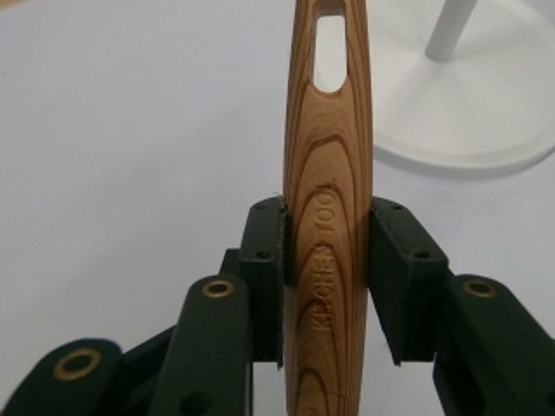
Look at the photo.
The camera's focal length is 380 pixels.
1. How much larger is the depth of the spot at [548, 33] than that of the wooden utensil handle located at [328, 215]? Tell me briefly.
Approximately 7.8 inches.
2. Pick the nearer of the spot at [455, 323] and the spot at [169, 200]. Tell me briefly.
Going with the spot at [455, 323].
3. From the wooden utensil handle located at [328, 215], how far is the spot at [548, 33]? Tell me briefly.
About 12.4 inches, straight-line.
4. Estimate the camera's range to the spot at [340, 51]. Tell me briefly.
10.9 inches from the camera.
5. For this image, is the spot at [84, 78] less than 4 inches away from the camera? (Y/N)
N.
6. Give me the range from the camera to the spot at [153, 234]. Tell me briefly.
The camera is 8.5 inches from the spot at [153, 234].
